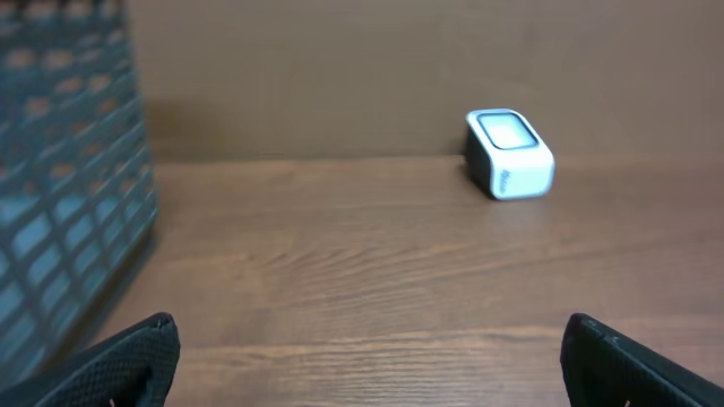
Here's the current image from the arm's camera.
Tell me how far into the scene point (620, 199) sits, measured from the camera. It's about 0.50 m away.
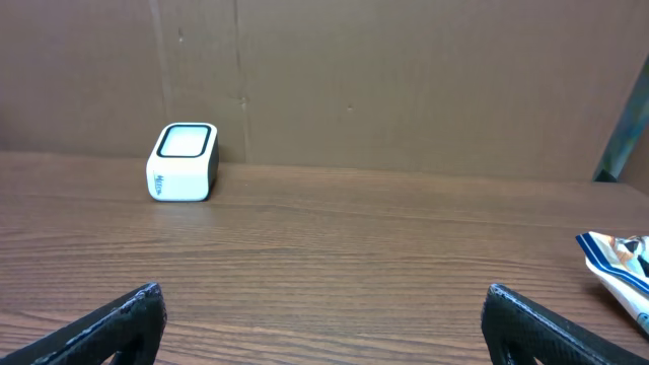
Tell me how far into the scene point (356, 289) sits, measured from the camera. It's about 0.35 m away.
